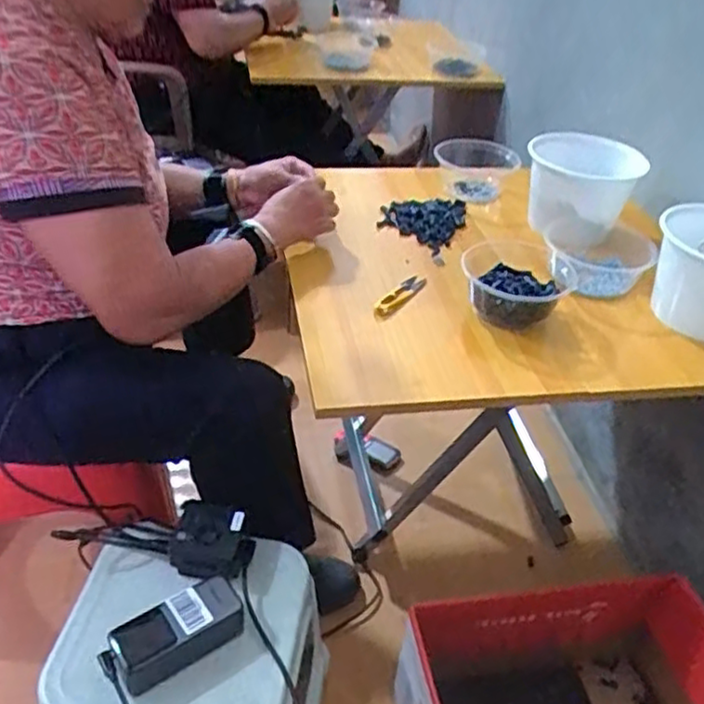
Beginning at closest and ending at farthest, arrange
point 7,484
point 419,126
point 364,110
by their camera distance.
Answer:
point 7,484
point 364,110
point 419,126

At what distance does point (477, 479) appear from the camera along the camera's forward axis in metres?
1.431

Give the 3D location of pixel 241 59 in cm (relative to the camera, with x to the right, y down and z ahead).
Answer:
(-26.6, -70.1, 169.2)

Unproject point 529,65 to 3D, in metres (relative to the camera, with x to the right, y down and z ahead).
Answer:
(0.387, -0.623, 1.534)

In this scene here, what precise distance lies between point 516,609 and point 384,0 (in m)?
1.683

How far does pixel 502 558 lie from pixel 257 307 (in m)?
0.736

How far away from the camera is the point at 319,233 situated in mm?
983

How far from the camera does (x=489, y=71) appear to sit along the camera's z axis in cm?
168.9

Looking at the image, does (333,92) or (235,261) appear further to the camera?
(333,92)

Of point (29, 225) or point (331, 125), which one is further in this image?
point (331, 125)

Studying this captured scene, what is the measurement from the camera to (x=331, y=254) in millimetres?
1017

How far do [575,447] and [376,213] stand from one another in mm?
640

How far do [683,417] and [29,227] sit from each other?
3.160ft

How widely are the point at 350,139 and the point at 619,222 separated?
1192 mm

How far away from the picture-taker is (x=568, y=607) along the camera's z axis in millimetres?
924

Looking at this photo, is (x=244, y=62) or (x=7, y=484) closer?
(x=7, y=484)

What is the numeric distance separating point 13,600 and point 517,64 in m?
1.476

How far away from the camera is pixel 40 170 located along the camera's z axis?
0.733m

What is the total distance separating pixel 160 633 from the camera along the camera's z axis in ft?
2.386

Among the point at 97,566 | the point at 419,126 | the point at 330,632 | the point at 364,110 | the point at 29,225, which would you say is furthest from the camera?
the point at 419,126

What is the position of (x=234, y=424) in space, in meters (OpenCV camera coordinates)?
(-0.150, 0.093, 0.900)

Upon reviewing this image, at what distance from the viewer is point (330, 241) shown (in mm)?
1008

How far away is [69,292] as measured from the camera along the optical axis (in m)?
0.831
